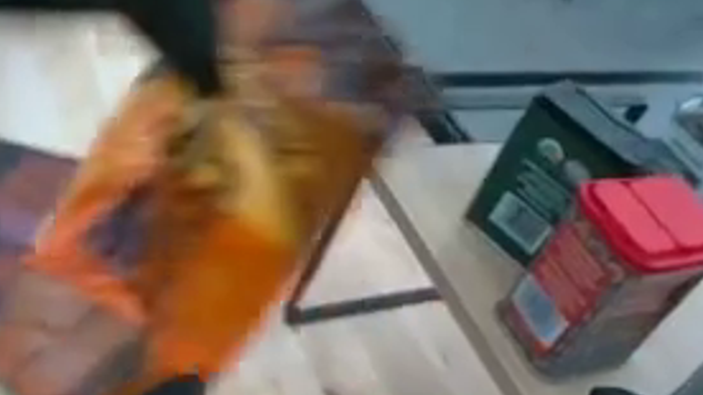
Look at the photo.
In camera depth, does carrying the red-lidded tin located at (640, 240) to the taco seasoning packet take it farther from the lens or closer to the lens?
closer
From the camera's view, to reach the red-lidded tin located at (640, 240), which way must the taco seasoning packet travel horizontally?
right
